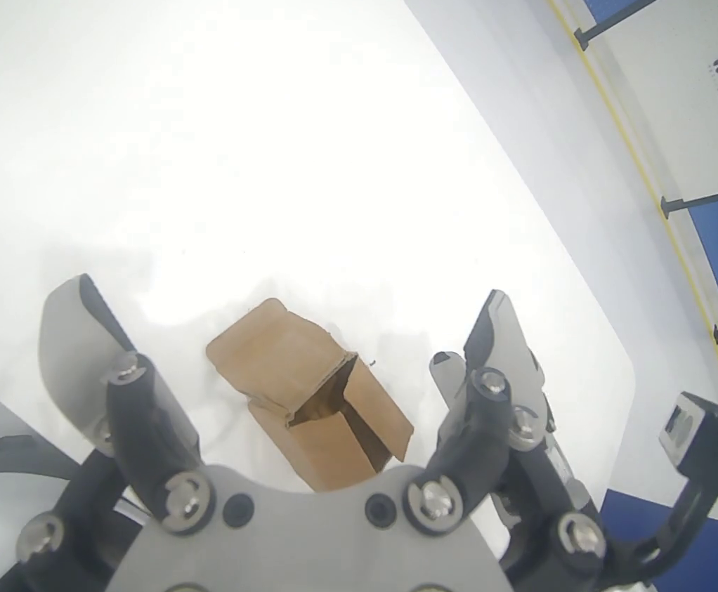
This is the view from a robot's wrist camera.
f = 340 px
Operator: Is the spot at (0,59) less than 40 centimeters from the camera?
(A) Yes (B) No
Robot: (A)
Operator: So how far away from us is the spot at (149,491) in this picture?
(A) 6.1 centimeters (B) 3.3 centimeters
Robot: (A)
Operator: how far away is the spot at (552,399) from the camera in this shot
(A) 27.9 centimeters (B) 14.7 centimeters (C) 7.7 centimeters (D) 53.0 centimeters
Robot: (D)
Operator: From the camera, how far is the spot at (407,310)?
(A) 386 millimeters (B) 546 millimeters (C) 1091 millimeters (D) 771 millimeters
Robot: (A)
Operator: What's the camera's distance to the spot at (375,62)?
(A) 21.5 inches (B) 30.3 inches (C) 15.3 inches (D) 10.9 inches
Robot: (C)
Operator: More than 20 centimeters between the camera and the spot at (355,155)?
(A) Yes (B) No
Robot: (A)
